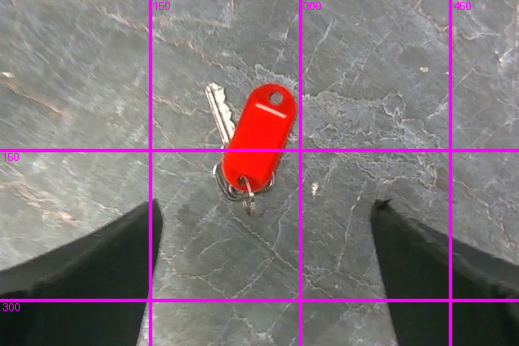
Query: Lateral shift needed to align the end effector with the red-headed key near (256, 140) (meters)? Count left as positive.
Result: +0.004
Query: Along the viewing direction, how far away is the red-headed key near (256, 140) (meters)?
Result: 0.171
